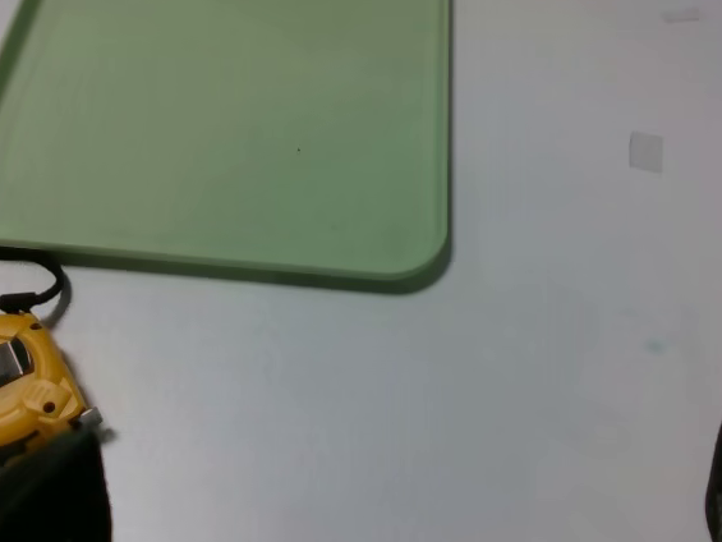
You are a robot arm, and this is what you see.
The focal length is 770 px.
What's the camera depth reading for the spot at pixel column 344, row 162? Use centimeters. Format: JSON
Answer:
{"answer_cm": 45.8}
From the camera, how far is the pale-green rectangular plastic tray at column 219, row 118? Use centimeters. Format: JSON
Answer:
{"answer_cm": 47.0}
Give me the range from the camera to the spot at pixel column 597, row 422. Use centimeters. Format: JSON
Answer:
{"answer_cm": 37.7}
